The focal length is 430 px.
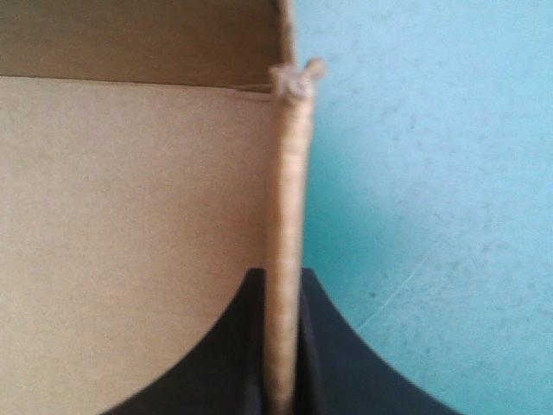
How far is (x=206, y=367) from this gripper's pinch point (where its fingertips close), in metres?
0.05

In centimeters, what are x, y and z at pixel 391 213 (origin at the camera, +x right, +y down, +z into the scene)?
(4.6, 1.1, 17.0)

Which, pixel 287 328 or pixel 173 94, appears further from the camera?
pixel 173 94

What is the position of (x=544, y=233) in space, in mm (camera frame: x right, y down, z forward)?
(104, 18, 166)

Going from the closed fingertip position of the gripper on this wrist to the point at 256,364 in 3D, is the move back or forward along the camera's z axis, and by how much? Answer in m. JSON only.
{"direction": "back", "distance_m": 0.048}

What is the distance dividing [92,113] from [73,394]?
0.12 meters

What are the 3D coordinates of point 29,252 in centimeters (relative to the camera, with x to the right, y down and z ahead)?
(-10.3, 2.7, 18.0)

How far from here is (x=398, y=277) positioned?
0.17 meters

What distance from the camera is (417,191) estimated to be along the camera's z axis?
0.551 feet

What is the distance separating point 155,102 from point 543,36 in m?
0.15

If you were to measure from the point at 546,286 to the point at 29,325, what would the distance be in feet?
0.69

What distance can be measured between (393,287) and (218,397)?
124mm

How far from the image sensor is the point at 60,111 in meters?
0.17

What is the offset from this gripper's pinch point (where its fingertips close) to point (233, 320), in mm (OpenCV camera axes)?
(-10, -4, -33)

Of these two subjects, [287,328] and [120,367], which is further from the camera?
[120,367]

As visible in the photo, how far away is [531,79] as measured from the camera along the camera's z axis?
6.32 inches

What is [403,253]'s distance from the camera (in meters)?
0.17

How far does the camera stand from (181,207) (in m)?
0.17

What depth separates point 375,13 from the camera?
0.533 ft

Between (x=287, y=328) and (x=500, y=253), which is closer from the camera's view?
(x=287, y=328)

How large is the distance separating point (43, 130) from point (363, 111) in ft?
0.42

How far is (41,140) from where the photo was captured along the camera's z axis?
0.573 ft

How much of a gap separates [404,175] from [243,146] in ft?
0.21

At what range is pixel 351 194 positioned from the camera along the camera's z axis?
0.17m

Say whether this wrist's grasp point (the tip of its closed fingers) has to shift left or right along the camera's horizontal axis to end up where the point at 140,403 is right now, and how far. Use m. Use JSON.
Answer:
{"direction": "left", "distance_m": 0.020}
